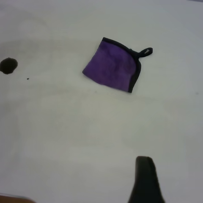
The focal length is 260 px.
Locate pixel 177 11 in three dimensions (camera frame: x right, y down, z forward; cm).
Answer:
(20.3, -24.2, 69.7)

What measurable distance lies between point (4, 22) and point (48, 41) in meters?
0.133

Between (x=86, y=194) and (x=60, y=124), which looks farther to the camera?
(x=60, y=124)

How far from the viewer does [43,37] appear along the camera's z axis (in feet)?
2.090

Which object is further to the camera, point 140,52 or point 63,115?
point 140,52

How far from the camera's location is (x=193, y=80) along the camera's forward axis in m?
0.581

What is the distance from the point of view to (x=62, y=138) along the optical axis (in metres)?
0.503

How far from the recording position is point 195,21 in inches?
26.74

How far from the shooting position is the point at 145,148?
0.496 metres

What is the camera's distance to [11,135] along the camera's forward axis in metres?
0.503

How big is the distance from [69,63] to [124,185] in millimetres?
296

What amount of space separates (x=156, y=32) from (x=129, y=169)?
0.359 meters

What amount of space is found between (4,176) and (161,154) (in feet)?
0.953

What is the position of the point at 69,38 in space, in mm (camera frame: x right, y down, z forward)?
(-80, -156, 638)

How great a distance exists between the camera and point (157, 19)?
2.227 feet

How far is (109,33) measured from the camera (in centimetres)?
65.0

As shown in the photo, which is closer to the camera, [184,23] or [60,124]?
[60,124]
